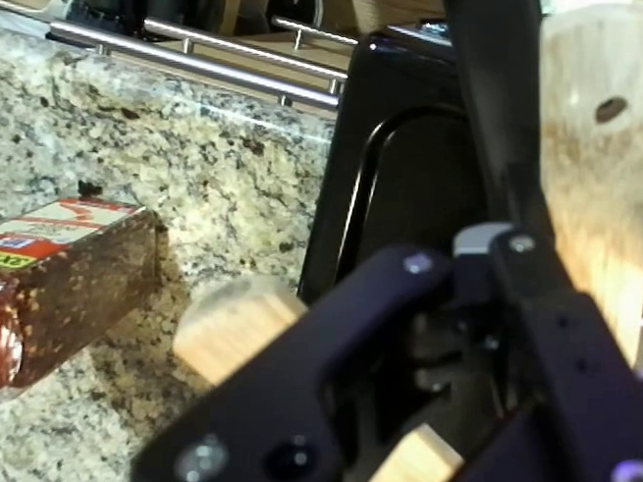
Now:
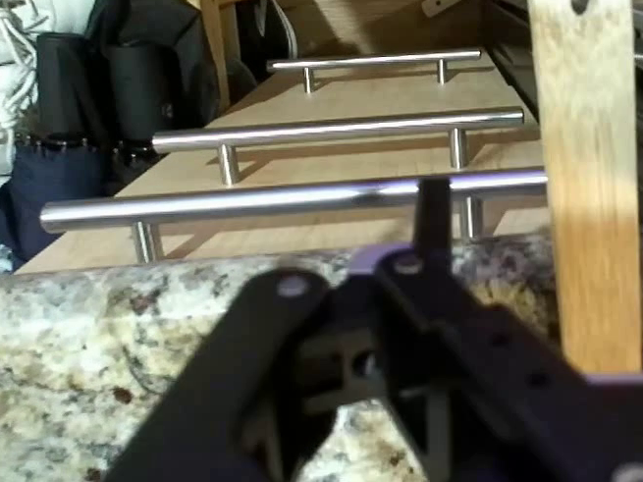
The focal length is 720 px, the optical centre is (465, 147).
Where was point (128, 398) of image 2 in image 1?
[47, 105]
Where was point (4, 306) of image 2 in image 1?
[7, 40]
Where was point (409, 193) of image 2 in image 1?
[250, 81]
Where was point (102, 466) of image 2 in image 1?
[22, 136]
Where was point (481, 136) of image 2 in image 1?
hidden
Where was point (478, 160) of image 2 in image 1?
hidden
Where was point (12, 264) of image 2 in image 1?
hidden
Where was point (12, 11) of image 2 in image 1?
out of view
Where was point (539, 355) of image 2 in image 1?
on the gripper
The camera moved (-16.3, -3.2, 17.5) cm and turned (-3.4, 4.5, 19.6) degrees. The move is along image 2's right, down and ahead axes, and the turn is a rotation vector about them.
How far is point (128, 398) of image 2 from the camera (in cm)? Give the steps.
In image 1: (47, 105)
Lens distortion: small
Without the rotation = (47, 105) rotated by (3.4, -4.5, -19.6) degrees = (-28, 220)
Parallax in y = 220 − 398 = -178 px
Pixels from centre = 220 − 147 = 73 px
Depth = (focal length × move down − pixels from centre × move ahead) ÷ parallax = (720 × (-3.2) − 73 × 17.5) ÷ (-178) = (-2304 − 1277.5) ÷ (-178) = -3581.5 ÷ (-178) = 20.1 cm
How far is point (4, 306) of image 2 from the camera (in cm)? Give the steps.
In image 1: (7, 40)
Lens distortion: small
Without the rotation = (7, 40) rotated by (3.4, -4.5, -19.6) degrees = (-96, 170)
Parallax in y = 170 − 306 = -136 px
Pixels from centre = 170 − 147 = 23 px
Depth = (focal length × move down − pixels from centre × move ahead) ÷ parallax = (720 × (-3.2) − 23 × 17.5) ÷ (-136) = (-2304 − 402.5) ÷ (-136) = -2706.5 ÷ (-136) = 19.9 cm
